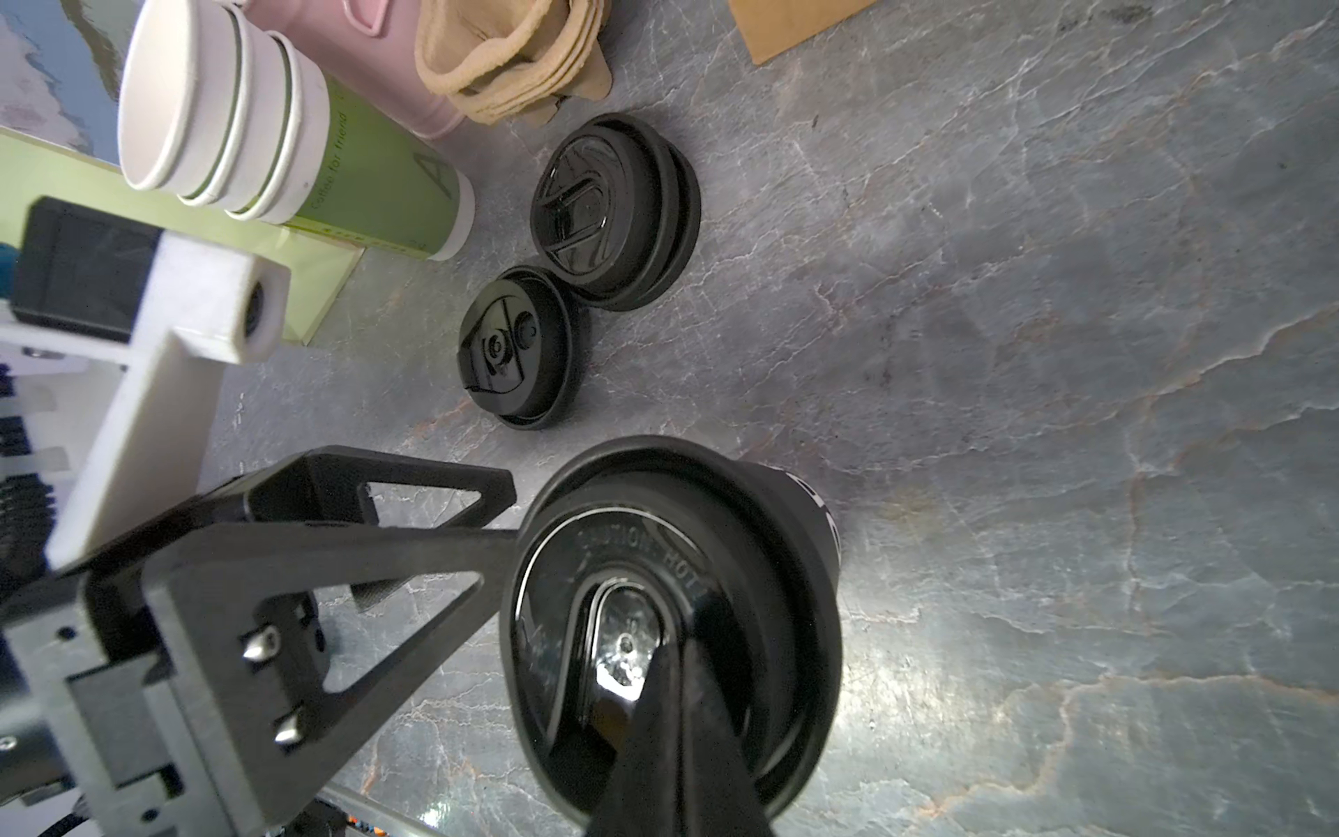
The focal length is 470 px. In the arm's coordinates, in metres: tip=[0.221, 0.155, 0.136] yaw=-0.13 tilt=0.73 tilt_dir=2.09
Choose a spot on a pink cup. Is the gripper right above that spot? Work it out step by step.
Pink cup: at (356, 36)
Going straight down, the gripper lands at: (811, 551)
Offset right in the image ≈ -0.231 m
Offset up in the image ≈ 0.263 m
Image right, in the arm's axes = (cos(yaw), sin(yaw)) = (cos(-0.13), sin(-0.13)) = (0.992, -0.130)
Image up, in the arm's axes = (-sin(yaw), cos(yaw)) = (0.130, 0.992)
Move = offset right × image right + offset up × image up = -0.231 × (0.992, -0.130) + 0.263 × (0.130, 0.992) = (-0.195, 0.291) m
Goal = tip + move = (0.221, 0.155) + (-0.195, 0.291) = (0.026, 0.446) m
Length of the move = √((-0.195)² + 0.291²) = 0.350 m
Lined up (within 0.02 m)? 0.350 ≥ 0.02, so no
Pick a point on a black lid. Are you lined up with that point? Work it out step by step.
Black lid: at (518, 353)
Going straight down, the gripper lands at: (811, 551)
Offset right in the image ≈ -0.148 m
Offset up in the image ≈ 0.092 m
Image right, in the arm's axes = (cos(yaw), sin(yaw)) = (cos(-0.13), sin(-0.13)) = (0.992, -0.130)
Image up, in the arm's axes = (-sin(yaw), cos(yaw)) = (0.130, 0.992)
Move = offset right × image right + offset up × image up = -0.148 × (0.992, -0.130) + 0.092 × (0.130, 0.992) = (-0.135, 0.111) m
Goal = tip + move = (0.221, 0.155) + (-0.135, 0.111) = (0.086, 0.266) m
Length of the move = √((-0.135)² + 0.111²) = 0.175 m
Lined up (within 0.02 m)? 0.175 ≥ 0.02, so no
